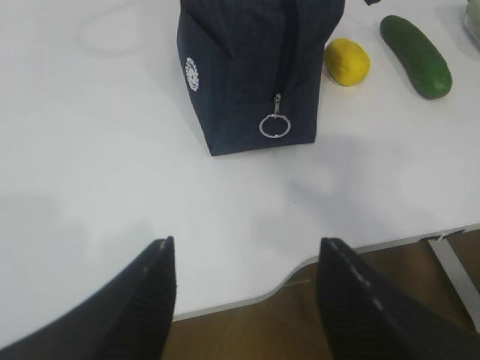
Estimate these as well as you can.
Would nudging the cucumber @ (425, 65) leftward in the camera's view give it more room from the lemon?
No
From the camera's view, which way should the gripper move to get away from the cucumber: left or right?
Left
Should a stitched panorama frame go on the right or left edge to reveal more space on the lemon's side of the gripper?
Right
